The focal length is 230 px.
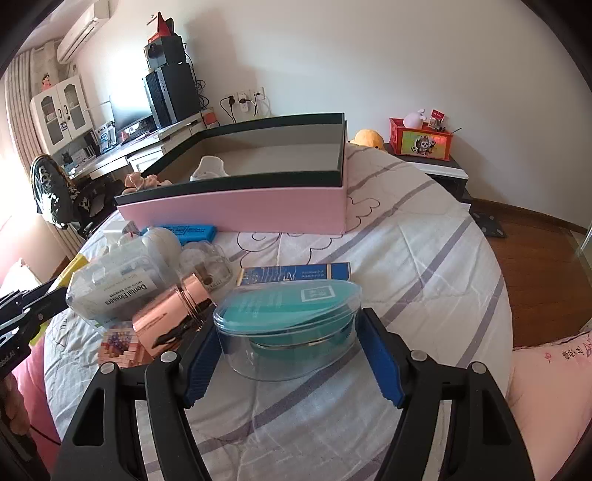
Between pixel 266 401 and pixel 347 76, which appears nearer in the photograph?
pixel 266 401

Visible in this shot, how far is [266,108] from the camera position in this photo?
1.169 meters

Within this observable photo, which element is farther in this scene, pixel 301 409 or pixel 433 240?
pixel 433 240

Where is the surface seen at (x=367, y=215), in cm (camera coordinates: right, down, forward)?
(7.1, -3.6, 20.5)

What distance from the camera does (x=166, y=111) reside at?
941mm

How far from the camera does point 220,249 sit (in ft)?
0.659

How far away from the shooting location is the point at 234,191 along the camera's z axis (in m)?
0.184

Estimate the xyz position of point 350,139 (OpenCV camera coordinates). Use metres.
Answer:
(0.350, -0.679, 1.206)

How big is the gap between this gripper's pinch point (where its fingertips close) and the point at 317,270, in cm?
3.7

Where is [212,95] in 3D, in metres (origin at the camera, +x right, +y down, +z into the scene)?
(-0.508, -1.010, 1.138)

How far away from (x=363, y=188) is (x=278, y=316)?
19.4cm

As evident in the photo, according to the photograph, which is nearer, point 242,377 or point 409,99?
point 242,377

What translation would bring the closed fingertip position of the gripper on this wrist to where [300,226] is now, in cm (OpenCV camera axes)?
(0.7, -6.0, 6.8)

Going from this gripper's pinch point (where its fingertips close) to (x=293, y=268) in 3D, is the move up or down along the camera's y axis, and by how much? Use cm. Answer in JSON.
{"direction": "up", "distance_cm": 2.7}

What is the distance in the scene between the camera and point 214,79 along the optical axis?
1054 millimetres

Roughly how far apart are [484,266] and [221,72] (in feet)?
5.049

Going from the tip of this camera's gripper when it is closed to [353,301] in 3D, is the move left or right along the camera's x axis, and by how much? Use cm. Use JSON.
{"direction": "right", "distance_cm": 2.8}

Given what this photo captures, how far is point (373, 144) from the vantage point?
94.2 cm

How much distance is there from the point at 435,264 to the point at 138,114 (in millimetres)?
1824

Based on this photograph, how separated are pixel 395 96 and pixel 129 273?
139.4cm

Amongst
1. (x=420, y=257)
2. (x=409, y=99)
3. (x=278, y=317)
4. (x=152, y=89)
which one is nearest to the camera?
(x=278, y=317)

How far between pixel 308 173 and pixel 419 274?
11.1cm

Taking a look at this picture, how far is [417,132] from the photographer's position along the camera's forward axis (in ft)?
2.938

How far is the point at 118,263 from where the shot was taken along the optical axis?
122 mm

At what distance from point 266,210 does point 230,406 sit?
5.96 inches

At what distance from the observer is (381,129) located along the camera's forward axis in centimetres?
111.8

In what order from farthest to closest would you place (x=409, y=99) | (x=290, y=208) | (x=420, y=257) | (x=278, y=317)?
(x=409, y=99), (x=290, y=208), (x=420, y=257), (x=278, y=317)
